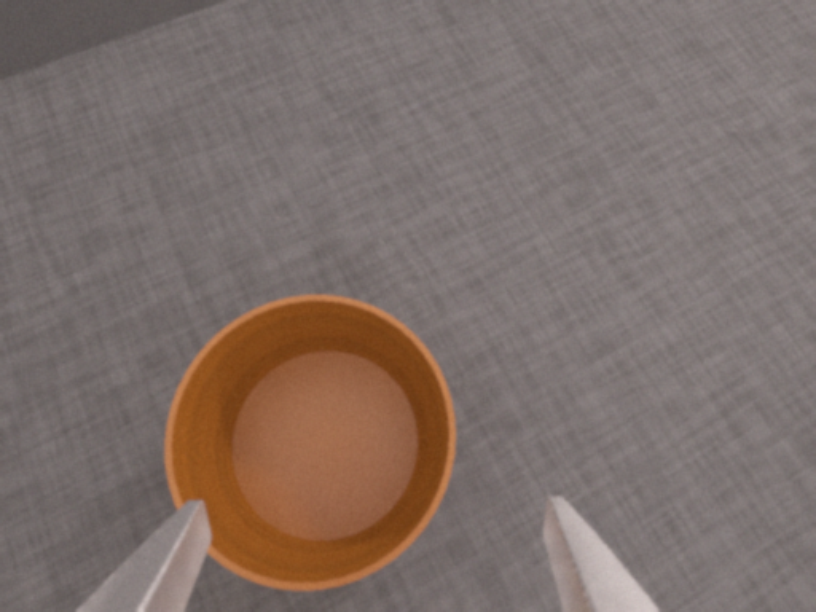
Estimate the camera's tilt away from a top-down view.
about 18 deg
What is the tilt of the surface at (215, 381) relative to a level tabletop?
about 80 deg
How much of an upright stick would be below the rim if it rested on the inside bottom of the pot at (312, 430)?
about 0.050 m
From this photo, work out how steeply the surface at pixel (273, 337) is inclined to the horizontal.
about 79 deg
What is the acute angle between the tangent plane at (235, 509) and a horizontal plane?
about 77 deg
